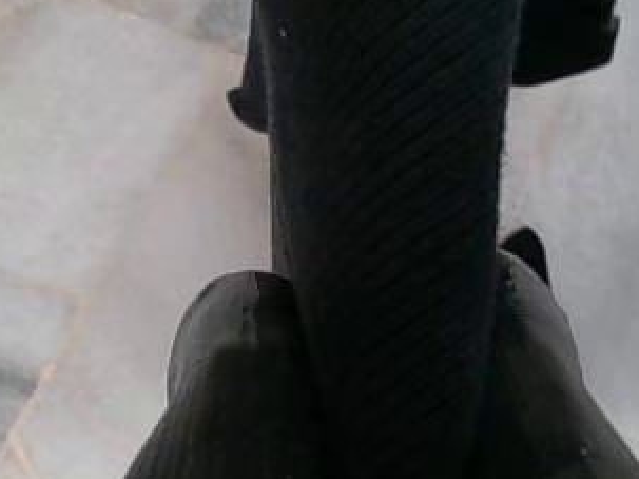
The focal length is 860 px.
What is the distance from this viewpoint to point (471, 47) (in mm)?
62

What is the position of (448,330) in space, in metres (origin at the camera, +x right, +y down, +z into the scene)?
(0.009, 0.007, 0.062)

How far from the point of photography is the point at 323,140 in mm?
63

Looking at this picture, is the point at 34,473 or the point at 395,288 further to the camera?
the point at 34,473

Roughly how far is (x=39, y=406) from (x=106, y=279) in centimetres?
11.5

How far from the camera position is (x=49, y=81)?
26.13 inches

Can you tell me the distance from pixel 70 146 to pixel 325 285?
24.94 inches

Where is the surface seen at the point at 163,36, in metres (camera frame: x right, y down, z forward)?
(-0.121, -0.156, 0.655)

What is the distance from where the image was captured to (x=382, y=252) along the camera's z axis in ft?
0.203

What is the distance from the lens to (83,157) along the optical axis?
0.660 metres

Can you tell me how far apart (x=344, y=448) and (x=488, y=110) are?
27 millimetres

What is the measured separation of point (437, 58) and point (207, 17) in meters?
0.618

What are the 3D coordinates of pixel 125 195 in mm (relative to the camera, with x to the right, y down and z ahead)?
(-151, -34, 657)

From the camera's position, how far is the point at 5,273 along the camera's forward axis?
2.183 ft

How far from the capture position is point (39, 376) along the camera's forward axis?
0.662 meters

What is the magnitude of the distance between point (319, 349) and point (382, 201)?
0.013 metres

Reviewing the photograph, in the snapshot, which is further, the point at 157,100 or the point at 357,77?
the point at 157,100

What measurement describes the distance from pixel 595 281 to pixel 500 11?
604 millimetres

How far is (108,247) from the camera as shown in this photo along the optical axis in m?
0.657

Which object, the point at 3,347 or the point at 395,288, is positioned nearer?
the point at 395,288

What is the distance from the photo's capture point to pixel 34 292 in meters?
0.663
